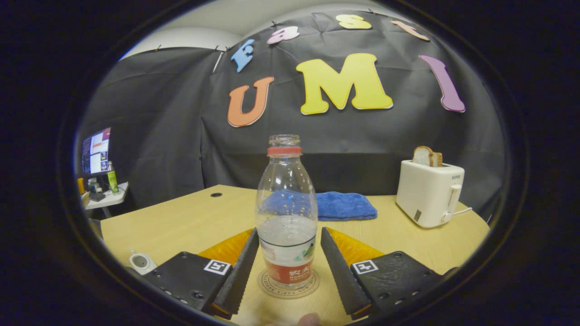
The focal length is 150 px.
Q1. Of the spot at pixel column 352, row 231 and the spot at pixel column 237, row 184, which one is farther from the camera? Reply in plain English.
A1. The spot at pixel column 237, row 184, I'd say.

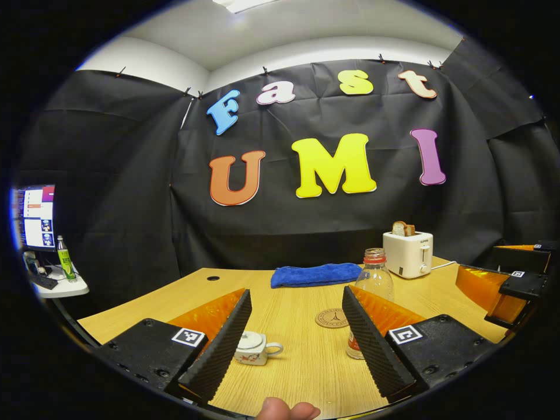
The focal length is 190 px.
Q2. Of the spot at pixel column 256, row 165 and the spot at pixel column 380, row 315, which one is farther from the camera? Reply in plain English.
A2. The spot at pixel column 256, row 165, I'd say.

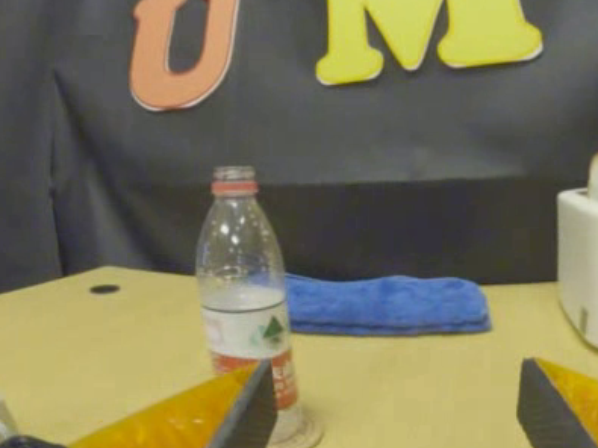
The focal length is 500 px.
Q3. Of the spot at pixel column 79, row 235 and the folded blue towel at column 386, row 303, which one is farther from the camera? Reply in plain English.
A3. The spot at pixel column 79, row 235, I'd say.

